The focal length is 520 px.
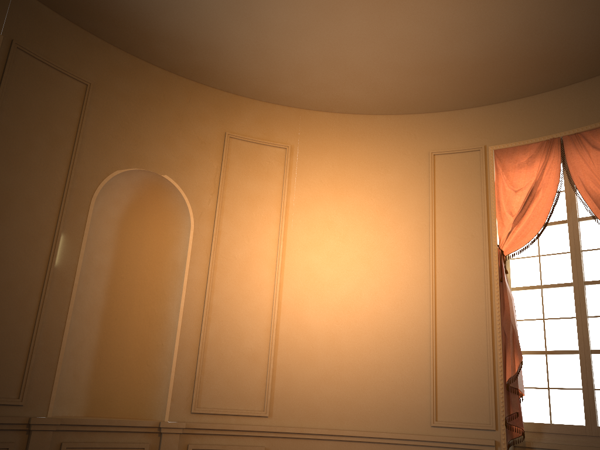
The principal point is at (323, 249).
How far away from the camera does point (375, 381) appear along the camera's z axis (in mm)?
4996

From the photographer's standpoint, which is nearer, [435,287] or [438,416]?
[438,416]

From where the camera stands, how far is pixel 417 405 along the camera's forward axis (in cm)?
487

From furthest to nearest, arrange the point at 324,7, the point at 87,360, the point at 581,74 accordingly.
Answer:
the point at 581,74, the point at 87,360, the point at 324,7

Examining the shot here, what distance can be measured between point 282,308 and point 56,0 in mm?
3364

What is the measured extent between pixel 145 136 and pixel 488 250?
3.51 m

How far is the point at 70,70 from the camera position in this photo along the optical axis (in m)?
4.59

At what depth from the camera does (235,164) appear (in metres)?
5.41

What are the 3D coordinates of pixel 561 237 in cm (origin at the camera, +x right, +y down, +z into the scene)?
(229, -12, 500)

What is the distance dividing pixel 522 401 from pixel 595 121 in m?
2.69

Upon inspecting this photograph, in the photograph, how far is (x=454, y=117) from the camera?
18.6 ft

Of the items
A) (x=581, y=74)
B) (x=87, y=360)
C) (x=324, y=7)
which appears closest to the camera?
(x=324, y=7)

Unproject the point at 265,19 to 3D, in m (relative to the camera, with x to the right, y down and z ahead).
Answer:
(-0.51, -1.99, 4.50)

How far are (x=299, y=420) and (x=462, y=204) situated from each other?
2.69 metres

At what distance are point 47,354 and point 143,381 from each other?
97 cm

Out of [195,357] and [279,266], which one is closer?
[195,357]

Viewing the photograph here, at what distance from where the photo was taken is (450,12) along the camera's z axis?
14.1ft

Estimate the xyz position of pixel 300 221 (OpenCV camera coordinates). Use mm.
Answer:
(-242, -285, 5440)

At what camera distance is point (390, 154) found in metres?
5.69

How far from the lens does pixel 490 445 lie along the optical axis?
455 centimetres

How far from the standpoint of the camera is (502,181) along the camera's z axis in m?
5.25

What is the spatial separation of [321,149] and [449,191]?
1.45 m

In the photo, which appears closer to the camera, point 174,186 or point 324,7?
point 324,7
